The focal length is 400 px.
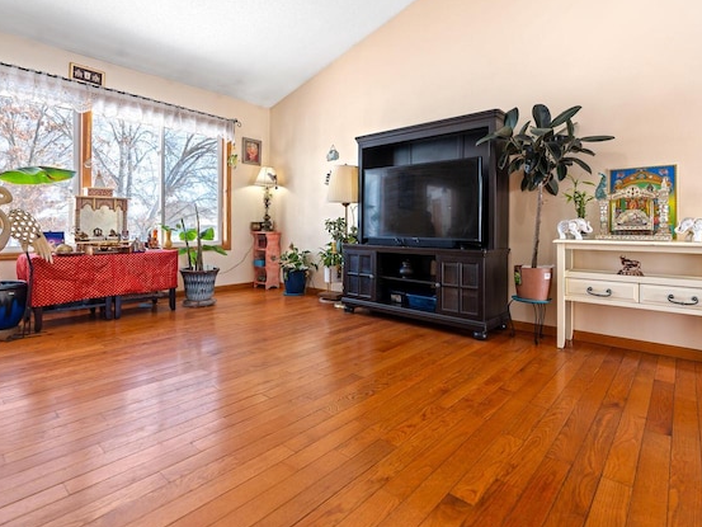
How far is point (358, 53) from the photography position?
15.5 ft

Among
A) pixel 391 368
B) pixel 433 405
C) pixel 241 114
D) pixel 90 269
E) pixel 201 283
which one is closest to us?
pixel 433 405

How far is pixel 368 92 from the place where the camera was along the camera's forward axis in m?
4.63

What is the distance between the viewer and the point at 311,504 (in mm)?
1219

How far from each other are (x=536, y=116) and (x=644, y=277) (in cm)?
134

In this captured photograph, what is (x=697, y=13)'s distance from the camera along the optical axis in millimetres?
2748

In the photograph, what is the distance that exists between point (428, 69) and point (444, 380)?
3.17 m

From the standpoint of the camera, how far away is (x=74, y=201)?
387cm

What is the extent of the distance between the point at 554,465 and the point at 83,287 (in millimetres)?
3766

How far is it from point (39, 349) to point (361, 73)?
4141 mm

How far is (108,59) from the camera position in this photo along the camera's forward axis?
412 centimetres

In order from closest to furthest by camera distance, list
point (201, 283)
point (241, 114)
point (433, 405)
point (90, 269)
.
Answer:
point (433, 405)
point (90, 269)
point (201, 283)
point (241, 114)

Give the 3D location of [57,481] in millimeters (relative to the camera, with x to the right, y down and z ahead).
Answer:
(-972, 723, 1296)

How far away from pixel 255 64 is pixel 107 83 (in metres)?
1.60

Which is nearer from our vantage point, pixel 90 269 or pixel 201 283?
pixel 90 269

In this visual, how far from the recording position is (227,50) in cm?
434

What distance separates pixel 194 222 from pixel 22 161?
182 centimetres

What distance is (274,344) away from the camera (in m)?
2.97

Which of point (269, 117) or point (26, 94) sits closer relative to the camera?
point (26, 94)

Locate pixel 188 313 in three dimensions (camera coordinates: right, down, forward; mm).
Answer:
(-1664, 508, 4050)

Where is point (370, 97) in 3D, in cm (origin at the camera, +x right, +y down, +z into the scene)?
(21, -191, 462)

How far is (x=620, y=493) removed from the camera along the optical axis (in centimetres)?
132

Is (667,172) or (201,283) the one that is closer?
(667,172)
